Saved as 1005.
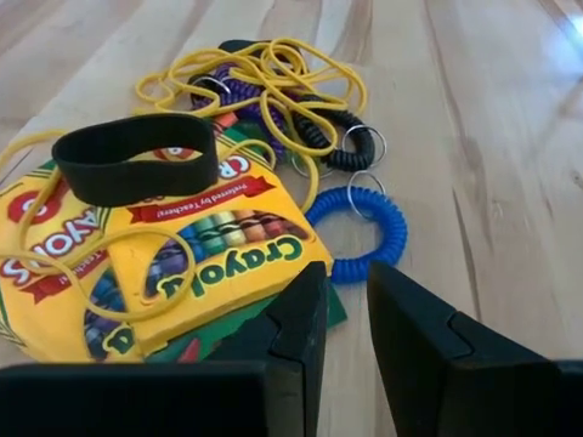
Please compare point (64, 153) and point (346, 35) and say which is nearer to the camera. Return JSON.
{"answer": "point (64, 153)"}

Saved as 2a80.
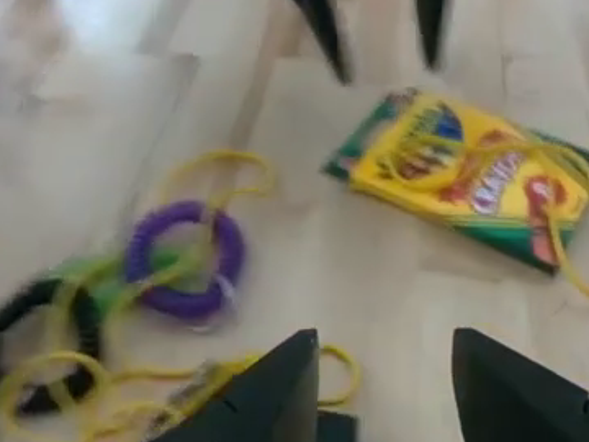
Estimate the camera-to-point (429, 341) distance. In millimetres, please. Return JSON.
{"answer_mm": 194}

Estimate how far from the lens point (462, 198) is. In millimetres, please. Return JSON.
{"answer_mm": 224}

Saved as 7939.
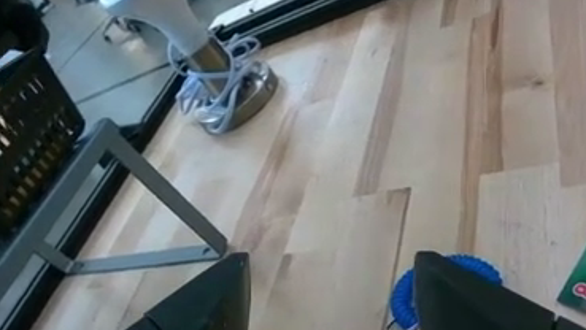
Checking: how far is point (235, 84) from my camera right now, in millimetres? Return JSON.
{"answer_mm": 525}

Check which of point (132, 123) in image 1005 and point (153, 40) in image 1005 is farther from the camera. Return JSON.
{"answer": "point (153, 40) in image 1005"}

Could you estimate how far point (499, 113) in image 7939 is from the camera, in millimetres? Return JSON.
{"answer_mm": 338}

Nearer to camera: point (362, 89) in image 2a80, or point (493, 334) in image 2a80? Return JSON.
{"answer": "point (493, 334) in image 2a80"}

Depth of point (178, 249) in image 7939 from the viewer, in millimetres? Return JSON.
{"answer_mm": 425}

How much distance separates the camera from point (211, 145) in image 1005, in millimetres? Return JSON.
{"answer_mm": 152}

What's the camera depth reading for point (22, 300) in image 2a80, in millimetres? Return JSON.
{"answer_mm": 207}

